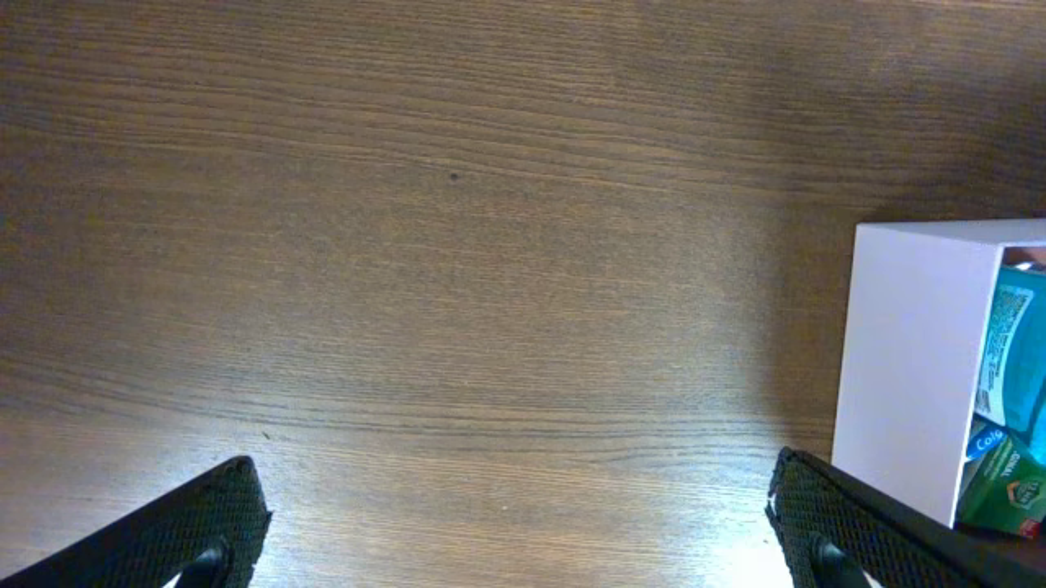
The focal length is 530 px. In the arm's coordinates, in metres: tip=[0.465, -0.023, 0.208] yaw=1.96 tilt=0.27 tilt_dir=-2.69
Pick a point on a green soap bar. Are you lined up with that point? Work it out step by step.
Green soap bar: at (1004, 497)
Spot straight below the gripper: (530, 283)
Gap right in the image ≈ 0.272 m
Gap up in the image ≈ -0.115 m
Image right, in the arm's axes = (cos(yaw), sin(yaw)) = (cos(1.96), sin(1.96)) = (-0.379, 0.925)
Image up, in the arm's axes = (-sin(yaw), cos(yaw)) = (-0.925, -0.379)
Move = gap right × image right + gap up × image up = 0.272 × (-0.379, 0.925) + (-0.115) × (-0.925, -0.379) = (0.003, 0.295) m
Target = tip + move = (0.465, -0.023) + (0.003, 0.295) = (0.468, 0.272) m
Length of the move = √(0.003² + 0.295²) = 0.295 m
Lined up (within 0.02 m)? 0.295 ≥ 0.02, so no
